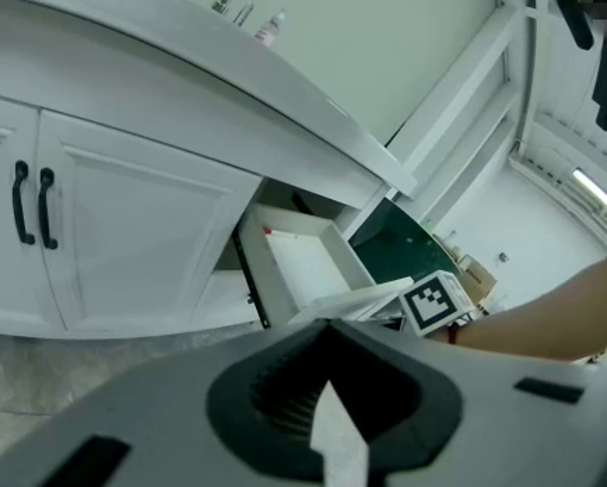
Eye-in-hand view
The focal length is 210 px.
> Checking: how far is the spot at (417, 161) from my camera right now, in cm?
Around 131.5cm.
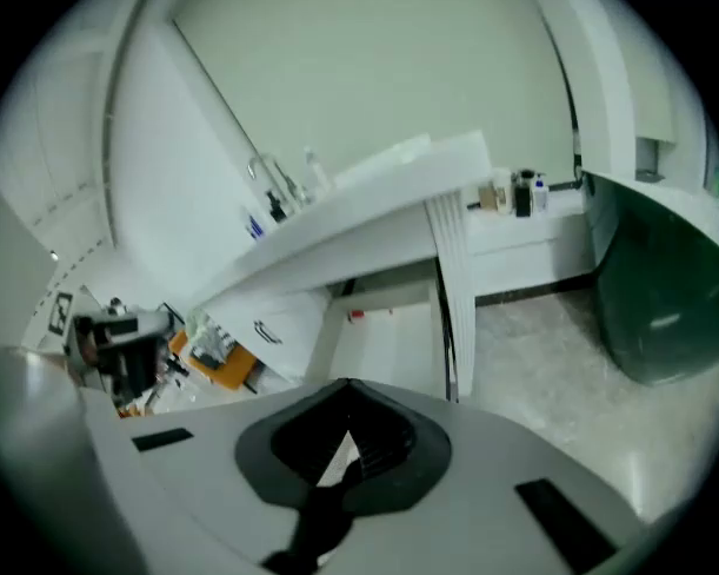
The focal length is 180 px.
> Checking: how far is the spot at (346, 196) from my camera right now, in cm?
Around 19.7cm.
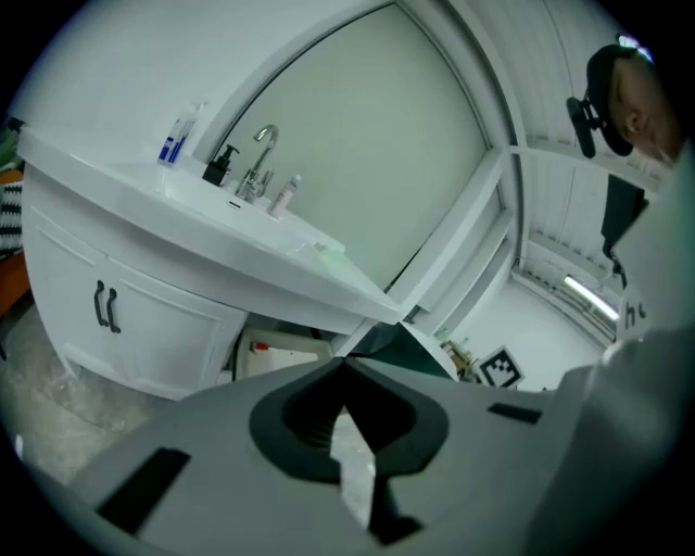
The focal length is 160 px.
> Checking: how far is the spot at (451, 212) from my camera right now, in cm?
Around 127.2cm.
